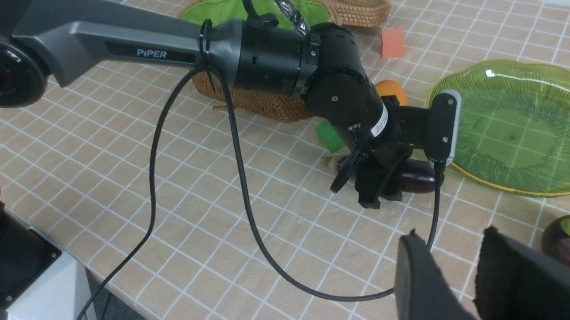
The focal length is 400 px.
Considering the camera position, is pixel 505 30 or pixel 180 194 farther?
pixel 505 30

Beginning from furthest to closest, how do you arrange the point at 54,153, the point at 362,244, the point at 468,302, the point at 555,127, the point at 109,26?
the point at 54,153, the point at 555,127, the point at 362,244, the point at 468,302, the point at 109,26

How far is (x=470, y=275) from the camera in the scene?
1.521 feet

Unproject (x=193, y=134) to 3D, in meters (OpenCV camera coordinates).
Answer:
(-0.167, -0.056, 0.677)

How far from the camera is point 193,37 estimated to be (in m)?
0.325

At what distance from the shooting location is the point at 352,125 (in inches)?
15.19

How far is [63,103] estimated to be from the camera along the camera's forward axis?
2.560ft

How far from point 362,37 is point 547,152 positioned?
1.262ft

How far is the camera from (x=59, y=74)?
0.988ft

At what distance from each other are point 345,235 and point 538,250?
223 mm

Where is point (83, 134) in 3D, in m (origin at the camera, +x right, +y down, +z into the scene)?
(-0.371, -0.058, 0.716)

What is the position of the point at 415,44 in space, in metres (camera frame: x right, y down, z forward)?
(0.221, -0.224, 0.737)

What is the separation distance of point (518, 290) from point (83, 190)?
65.7 centimetres

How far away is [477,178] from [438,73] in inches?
9.79

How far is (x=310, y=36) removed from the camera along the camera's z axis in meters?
0.349

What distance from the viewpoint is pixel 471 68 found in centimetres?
61.6

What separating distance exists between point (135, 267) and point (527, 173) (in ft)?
1.740

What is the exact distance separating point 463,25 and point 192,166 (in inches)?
21.72

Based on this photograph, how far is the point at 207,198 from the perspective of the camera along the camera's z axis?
58.8 centimetres

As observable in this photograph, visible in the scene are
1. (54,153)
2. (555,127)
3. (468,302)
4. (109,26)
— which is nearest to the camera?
(109,26)

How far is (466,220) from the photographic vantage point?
50.7 cm

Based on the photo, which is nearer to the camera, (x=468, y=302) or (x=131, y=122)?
(x=468, y=302)
